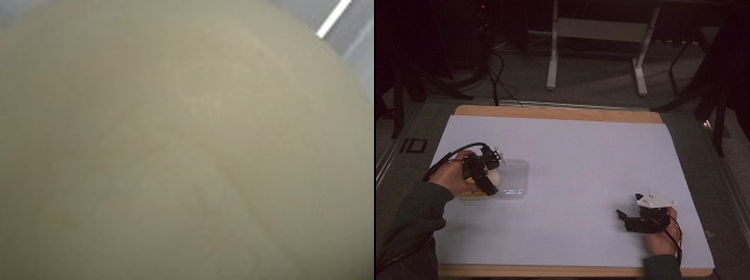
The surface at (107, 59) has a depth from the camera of 6.5 centimetres.
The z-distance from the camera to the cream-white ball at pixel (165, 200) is 6.4 centimetres.
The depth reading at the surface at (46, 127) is 6.4 centimetres.
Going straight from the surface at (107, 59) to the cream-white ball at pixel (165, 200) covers 1.8 centimetres.
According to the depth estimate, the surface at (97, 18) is 6.7 centimetres from the camera.
